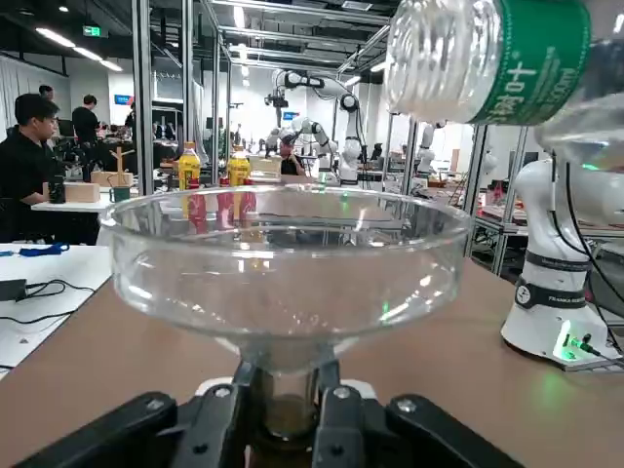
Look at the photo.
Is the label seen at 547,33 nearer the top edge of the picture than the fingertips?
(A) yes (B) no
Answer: A
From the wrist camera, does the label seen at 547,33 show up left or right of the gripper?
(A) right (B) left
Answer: A
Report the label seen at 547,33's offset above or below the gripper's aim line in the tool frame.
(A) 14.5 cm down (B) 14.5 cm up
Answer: B
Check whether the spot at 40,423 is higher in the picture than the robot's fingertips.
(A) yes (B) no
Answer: B
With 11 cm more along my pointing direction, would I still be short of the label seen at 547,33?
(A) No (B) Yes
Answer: A
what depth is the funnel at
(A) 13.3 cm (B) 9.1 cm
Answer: B
